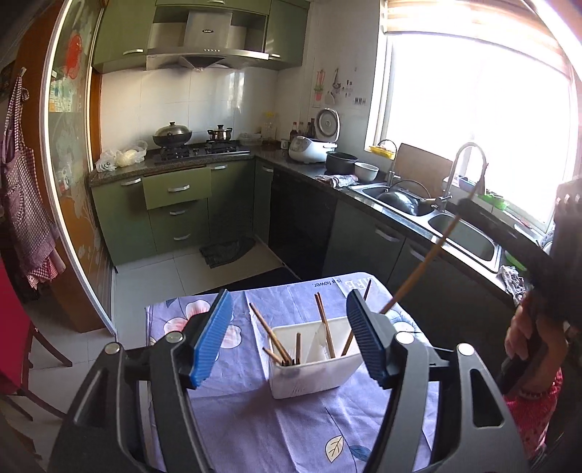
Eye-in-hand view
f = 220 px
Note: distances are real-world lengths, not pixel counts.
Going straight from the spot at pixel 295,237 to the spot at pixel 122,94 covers 6 ft.
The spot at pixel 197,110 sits 5 ft from the camera.
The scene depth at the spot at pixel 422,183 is 4 ft.
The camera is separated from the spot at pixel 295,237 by 5 ft.
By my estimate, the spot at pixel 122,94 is 4 ft from the camera.
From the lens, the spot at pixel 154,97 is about 4 ft away.
